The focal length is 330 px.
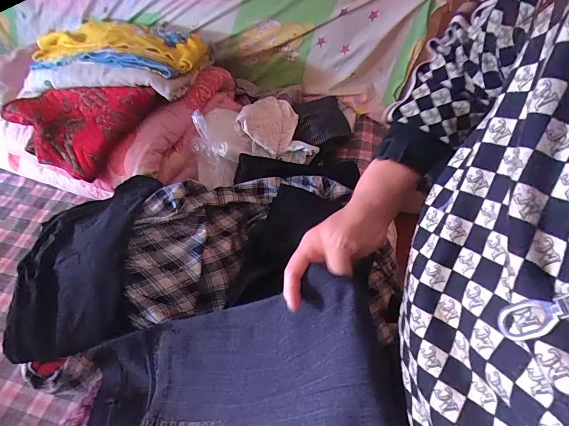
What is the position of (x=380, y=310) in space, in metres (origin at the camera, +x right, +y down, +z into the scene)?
(0.226, 0.230, 0.790)

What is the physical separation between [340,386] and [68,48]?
123.3 centimetres

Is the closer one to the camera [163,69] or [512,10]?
[512,10]

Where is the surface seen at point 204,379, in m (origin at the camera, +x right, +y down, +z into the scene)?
(-0.121, 0.253, 0.500)

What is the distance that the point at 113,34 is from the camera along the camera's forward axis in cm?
101.4

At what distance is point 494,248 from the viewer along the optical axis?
19.6 centimetres

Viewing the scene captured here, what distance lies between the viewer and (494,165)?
0.212m

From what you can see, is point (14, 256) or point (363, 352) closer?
point (363, 352)

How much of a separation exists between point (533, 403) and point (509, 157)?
132 mm

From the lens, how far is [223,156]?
3.018 ft

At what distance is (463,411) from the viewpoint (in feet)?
0.624

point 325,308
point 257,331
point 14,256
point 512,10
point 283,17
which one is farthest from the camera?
point 283,17

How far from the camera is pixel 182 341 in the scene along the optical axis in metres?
0.547

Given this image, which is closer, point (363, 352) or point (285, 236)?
point (363, 352)

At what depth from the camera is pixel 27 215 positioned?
978 mm

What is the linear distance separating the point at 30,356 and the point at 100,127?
54.6 cm

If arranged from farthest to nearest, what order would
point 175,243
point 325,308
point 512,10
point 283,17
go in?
1. point 283,17
2. point 175,243
3. point 325,308
4. point 512,10

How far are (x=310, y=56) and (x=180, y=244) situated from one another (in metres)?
0.794

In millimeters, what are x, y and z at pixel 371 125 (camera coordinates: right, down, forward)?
(290, -292, 1127)

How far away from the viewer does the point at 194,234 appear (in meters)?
0.674

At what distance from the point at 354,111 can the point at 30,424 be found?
3.876 ft

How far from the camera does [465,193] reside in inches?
8.71

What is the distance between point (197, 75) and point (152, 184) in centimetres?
46.5
